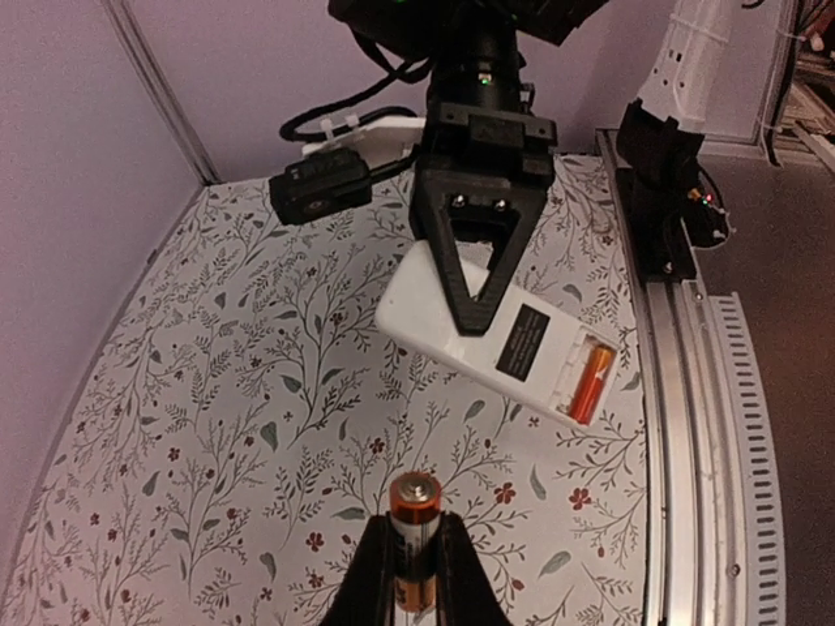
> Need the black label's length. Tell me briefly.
It's 0.036 m long.
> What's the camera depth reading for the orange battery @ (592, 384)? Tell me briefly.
0.221 m from the camera.
